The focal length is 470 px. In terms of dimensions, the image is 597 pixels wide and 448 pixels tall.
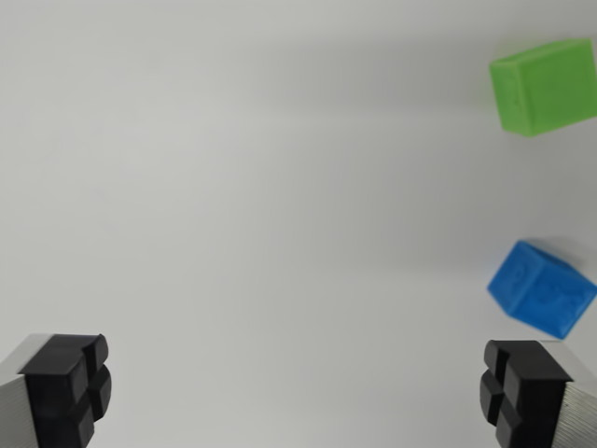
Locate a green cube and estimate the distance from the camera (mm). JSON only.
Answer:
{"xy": [546, 86], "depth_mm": 334}

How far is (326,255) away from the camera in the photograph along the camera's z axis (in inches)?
16.93

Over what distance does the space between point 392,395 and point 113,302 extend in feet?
0.94

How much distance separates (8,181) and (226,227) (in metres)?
0.19

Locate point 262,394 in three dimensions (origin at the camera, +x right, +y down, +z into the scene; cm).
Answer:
(-4.3, 17.0, 47.7)

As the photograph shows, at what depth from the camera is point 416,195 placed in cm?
41.1

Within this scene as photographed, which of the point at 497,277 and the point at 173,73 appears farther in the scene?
the point at 497,277

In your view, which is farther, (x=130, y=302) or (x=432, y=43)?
(x=130, y=302)

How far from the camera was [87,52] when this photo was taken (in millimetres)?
384

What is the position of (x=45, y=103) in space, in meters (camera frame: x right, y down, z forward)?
(-0.217, -0.102, 0.397)

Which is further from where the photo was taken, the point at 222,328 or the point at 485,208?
the point at 222,328

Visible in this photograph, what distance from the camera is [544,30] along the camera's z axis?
1.208ft

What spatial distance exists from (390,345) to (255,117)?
0.25 m

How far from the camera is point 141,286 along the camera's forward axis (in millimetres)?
444

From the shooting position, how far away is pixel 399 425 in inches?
19.01

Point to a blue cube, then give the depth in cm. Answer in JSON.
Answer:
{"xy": [542, 288], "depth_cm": 38.0}

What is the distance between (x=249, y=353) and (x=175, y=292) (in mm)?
93

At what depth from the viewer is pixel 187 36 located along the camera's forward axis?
37.8 centimetres

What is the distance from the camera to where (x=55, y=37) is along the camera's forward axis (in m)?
0.38
